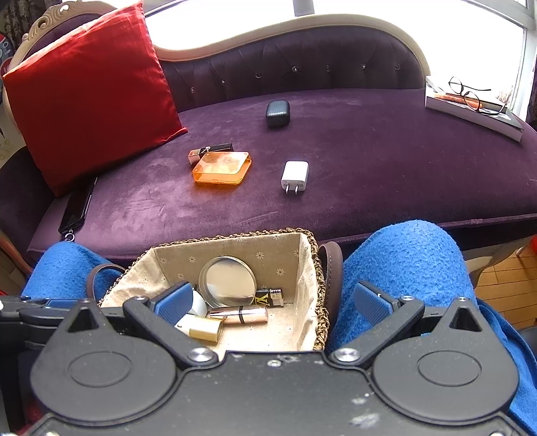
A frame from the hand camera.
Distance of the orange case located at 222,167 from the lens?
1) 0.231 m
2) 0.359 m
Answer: 2
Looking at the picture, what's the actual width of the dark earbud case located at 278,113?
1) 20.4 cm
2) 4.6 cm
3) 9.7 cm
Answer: 2
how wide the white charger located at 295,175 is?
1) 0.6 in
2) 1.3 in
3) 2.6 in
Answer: 2
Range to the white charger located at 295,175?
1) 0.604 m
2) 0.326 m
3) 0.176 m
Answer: 2
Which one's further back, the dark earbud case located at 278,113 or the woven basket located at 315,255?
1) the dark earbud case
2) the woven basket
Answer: 1
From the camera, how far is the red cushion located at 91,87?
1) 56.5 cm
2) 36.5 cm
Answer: 2
